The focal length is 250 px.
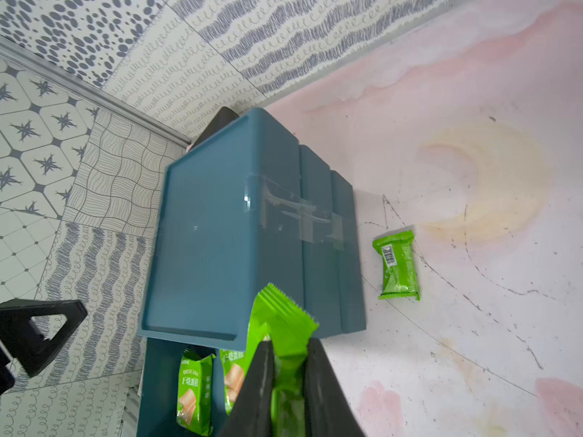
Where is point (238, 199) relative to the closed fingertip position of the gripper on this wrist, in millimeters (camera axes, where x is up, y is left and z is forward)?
(66, 48, 133)

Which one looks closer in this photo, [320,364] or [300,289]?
[320,364]

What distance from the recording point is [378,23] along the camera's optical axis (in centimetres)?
45.5

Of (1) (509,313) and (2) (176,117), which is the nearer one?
(1) (509,313)

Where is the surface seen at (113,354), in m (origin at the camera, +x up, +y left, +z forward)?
(-0.348, 0.489, 0.668)

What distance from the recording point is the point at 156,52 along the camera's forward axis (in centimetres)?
53.8

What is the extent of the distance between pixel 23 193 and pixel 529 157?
93.0cm

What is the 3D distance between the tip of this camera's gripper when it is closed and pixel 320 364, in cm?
3.0

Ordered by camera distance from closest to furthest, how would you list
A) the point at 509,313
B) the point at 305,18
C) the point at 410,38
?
1. the point at 509,313
2. the point at 410,38
3. the point at 305,18

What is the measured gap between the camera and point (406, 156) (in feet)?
1.21

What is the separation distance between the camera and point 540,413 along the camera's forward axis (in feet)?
0.77

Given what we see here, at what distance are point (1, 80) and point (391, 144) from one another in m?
0.85

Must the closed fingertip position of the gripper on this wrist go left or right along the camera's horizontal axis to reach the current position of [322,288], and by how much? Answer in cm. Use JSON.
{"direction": "right", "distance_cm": 3.5}

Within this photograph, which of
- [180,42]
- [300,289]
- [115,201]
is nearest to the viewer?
[300,289]

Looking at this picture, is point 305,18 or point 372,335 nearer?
point 372,335

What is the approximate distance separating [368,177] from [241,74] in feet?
1.30

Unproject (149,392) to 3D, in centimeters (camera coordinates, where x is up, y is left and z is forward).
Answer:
(-18.3, 15.9, 27.5)

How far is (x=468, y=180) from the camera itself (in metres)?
0.31

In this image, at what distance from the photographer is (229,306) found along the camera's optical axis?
20.3 centimetres

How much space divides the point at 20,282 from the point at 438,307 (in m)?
0.82

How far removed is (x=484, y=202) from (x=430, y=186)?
0.203ft

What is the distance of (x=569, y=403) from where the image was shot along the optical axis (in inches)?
8.94

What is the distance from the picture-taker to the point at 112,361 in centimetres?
66.5

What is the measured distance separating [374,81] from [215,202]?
361 mm

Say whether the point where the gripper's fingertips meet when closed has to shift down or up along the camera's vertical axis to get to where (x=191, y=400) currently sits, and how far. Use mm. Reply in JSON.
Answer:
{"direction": "down", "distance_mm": 141}

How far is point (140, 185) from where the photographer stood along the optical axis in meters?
0.75

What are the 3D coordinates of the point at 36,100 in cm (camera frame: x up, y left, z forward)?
(27.0, 62.3, 57.9)
